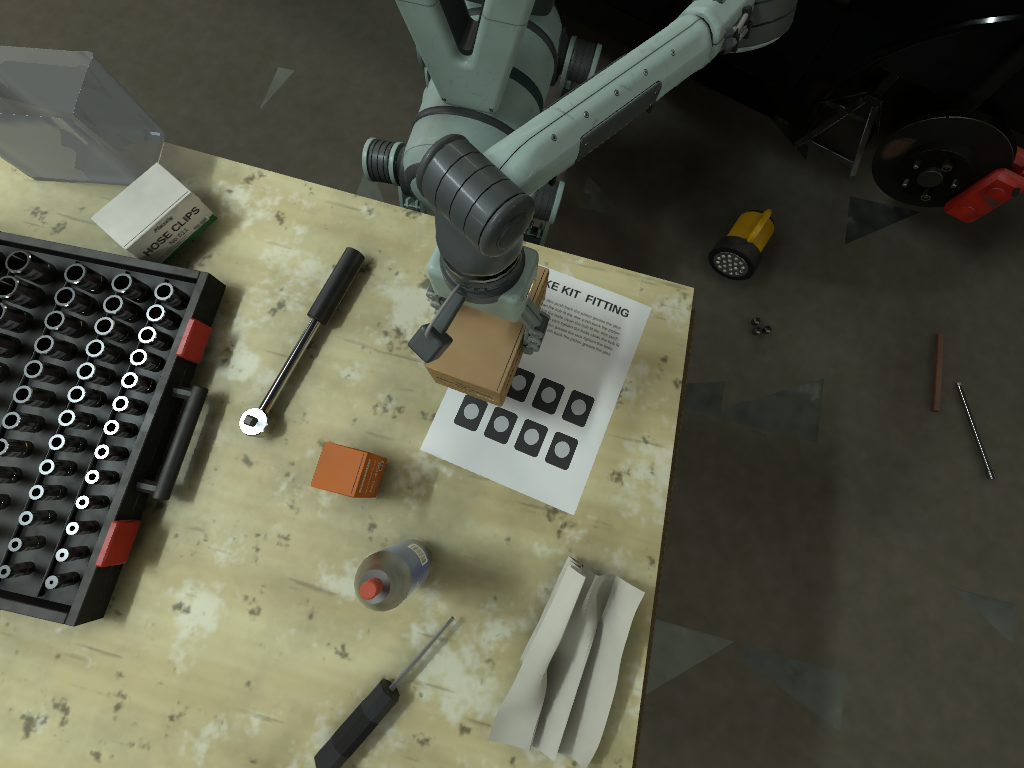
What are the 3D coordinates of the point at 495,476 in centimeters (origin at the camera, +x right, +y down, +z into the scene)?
(-2.1, 11.6, 60.4)

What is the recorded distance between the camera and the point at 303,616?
0.567 metres

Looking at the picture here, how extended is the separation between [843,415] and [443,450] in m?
1.418

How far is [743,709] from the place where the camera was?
51.29 inches

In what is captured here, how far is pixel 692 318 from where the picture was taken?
67.6cm

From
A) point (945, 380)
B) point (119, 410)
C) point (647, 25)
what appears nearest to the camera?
point (119, 410)

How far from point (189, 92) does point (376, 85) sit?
676mm

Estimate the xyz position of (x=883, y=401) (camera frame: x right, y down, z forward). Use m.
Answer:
(1.158, 0.055, 1.500)

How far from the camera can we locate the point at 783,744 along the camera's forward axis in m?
1.284

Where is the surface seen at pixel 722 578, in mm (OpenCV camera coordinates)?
(603, 557, 1379)

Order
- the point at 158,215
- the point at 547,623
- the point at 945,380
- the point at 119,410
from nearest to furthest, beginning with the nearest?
the point at 547,623, the point at 119,410, the point at 158,215, the point at 945,380

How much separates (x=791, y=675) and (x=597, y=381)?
1246 mm

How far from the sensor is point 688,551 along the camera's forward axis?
1.395 metres

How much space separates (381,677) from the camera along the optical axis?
552 millimetres

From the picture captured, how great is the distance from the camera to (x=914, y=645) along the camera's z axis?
4.401 feet

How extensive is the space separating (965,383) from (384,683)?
187.9cm

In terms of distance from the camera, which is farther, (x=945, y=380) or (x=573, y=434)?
(x=945, y=380)

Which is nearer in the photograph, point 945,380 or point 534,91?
point 534,91

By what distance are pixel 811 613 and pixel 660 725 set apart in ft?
1.725

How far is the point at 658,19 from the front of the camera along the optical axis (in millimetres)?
1300

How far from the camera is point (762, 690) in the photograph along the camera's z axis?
1.314 m

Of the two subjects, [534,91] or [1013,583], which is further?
[1013,583]

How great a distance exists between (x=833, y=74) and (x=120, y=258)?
5.017 feet
